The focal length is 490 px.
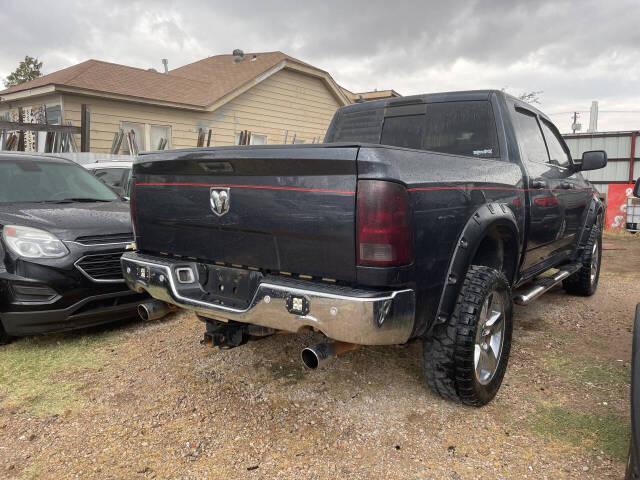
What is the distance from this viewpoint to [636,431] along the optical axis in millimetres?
1485

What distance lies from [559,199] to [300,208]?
2.82m

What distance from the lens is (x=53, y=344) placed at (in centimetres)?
412

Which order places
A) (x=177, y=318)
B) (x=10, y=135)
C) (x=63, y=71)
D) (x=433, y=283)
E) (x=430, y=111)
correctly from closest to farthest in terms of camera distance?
(x=433, y=283), (x=430, y=111), (x=177, y=318), (x=10, y=135), (x=63, y=71)

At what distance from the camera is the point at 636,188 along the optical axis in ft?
9.29

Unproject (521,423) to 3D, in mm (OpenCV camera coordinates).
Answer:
(1157, 1054, 2787)

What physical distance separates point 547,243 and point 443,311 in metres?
1.92

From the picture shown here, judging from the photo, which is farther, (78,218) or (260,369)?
(78,218)

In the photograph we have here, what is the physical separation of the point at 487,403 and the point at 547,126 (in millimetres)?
2872

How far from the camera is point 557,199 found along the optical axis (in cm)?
410

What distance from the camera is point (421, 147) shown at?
3.90 metres

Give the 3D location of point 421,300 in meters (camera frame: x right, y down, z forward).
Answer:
(0.49, 0.29, 2.35)

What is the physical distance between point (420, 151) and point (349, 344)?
1034 millimetres

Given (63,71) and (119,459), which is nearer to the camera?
(119,459)

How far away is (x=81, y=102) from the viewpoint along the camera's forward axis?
433 inches

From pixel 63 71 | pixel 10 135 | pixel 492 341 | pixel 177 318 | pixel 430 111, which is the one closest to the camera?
pixel 492 341

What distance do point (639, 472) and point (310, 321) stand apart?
51.9 inches

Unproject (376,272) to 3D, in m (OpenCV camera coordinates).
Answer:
(0.25, 0.14, 2.16)

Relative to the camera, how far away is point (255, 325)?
2.77 m

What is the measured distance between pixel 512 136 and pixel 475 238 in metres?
1.28

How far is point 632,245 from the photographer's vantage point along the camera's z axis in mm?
9992

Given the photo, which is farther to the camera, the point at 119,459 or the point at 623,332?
the point at 623,332

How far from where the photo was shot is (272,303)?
2367mm
